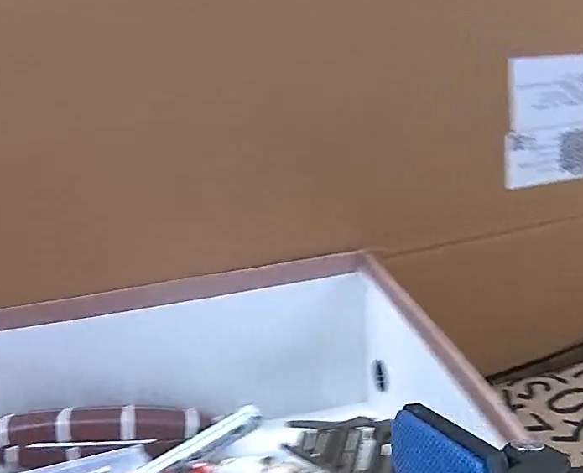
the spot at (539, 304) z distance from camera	46.7 centimeters.
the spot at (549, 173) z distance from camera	42.9 centimeters.
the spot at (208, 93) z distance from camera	35.5 centimeters.
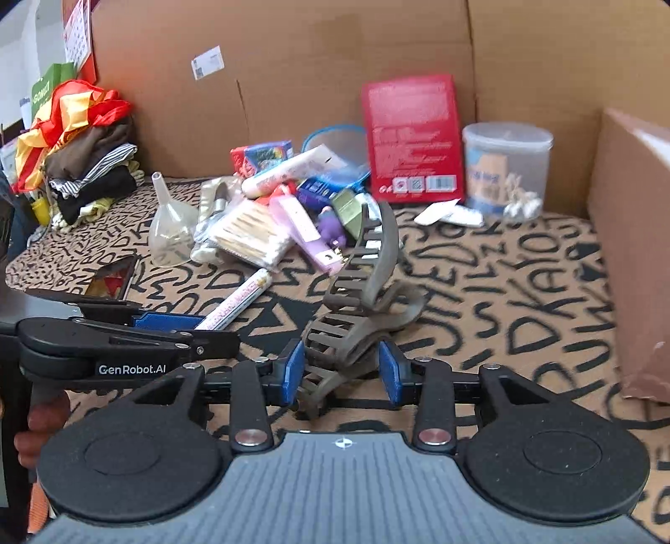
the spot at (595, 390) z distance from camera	12.9 centimeters.
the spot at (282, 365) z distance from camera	10.0 centimeters.
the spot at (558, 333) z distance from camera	17.0 centimeters.
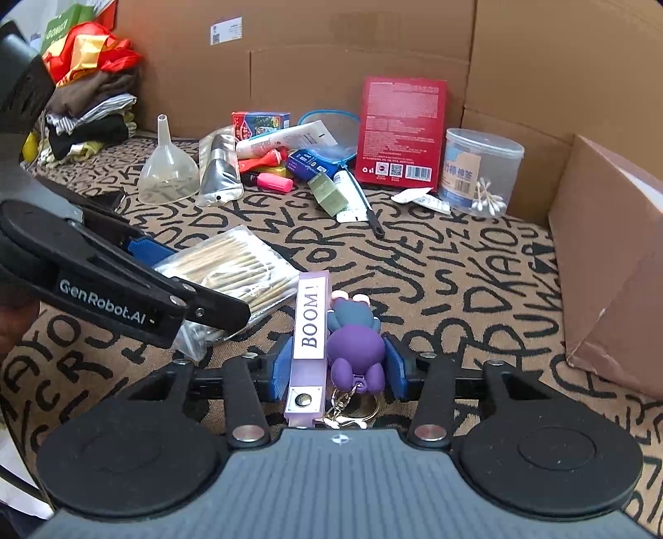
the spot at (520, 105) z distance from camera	29.1 centimeters.
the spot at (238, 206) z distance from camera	31.2 centimeters.
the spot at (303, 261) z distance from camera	23.8 centimeters.
